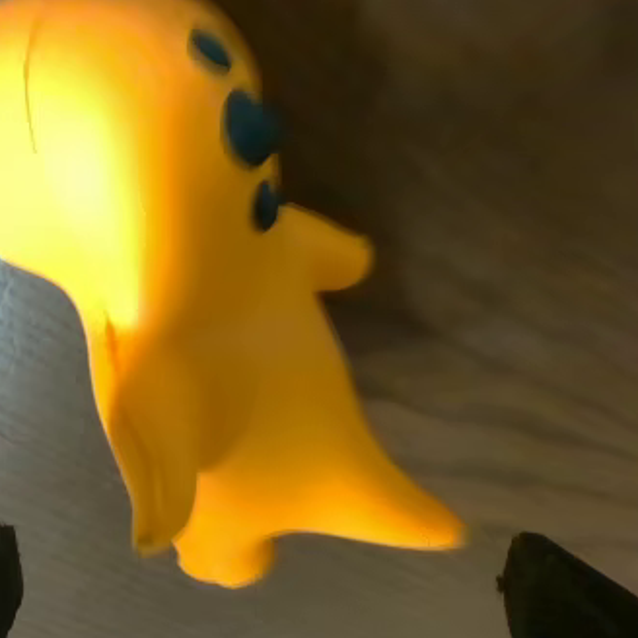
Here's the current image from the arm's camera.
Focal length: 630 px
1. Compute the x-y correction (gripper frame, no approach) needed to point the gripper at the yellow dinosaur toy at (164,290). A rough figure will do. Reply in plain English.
Aligning the claw with the yellow dinosaur toy at (164,290) in the end effector's frame takes 0.02 m left and 0.03 m up.
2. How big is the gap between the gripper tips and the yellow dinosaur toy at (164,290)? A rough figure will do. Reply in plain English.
From the end effector fingertips to the yellow dinosaur toy at (164,290) it is 0.06 m.
